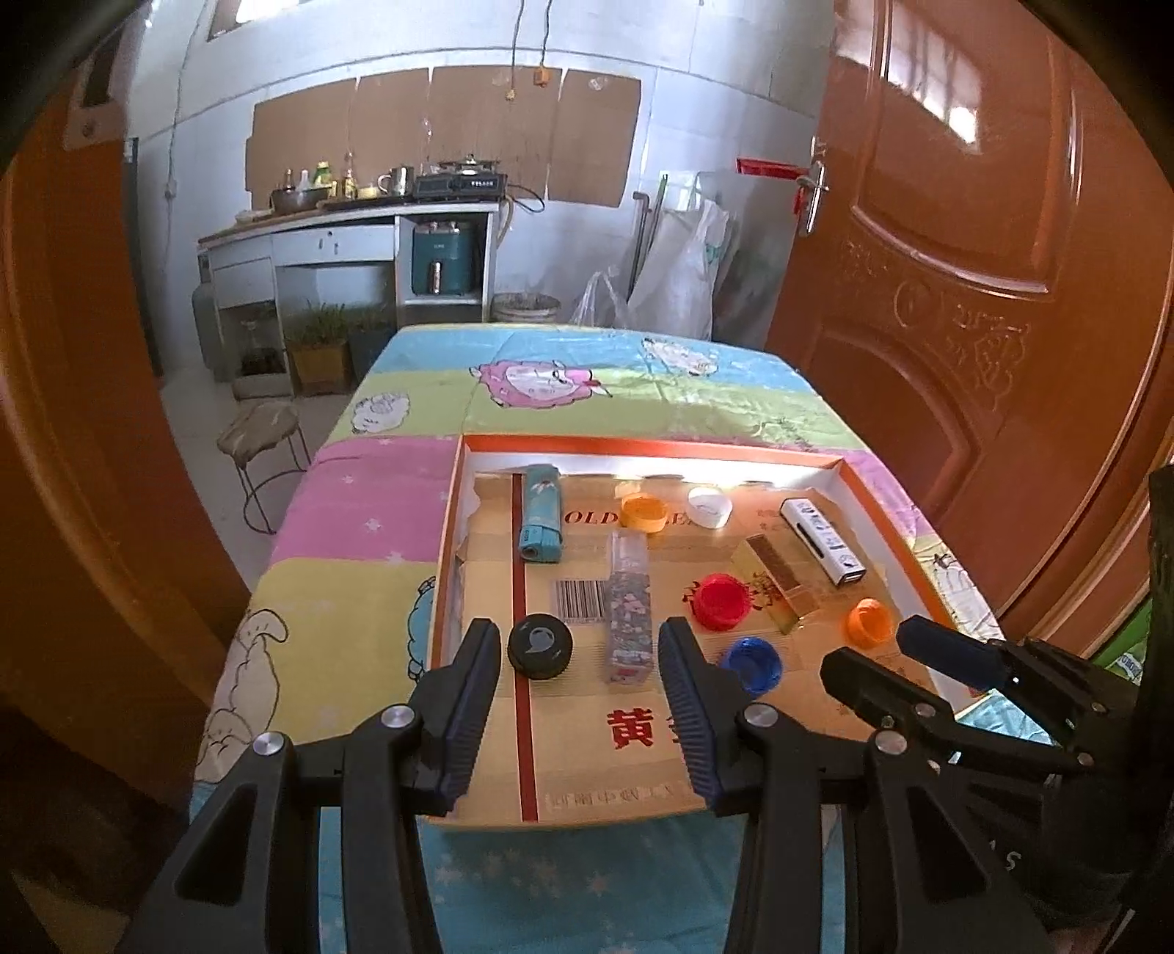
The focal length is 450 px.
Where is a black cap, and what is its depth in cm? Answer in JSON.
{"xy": [540, 643], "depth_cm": 19.5}
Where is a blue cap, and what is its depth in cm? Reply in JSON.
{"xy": [752, 657], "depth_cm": 20.7}
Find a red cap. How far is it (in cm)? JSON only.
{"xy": [723, 597], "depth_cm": 22.7}
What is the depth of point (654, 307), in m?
1.360
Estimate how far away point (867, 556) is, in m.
0.286
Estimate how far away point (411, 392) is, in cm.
38.3
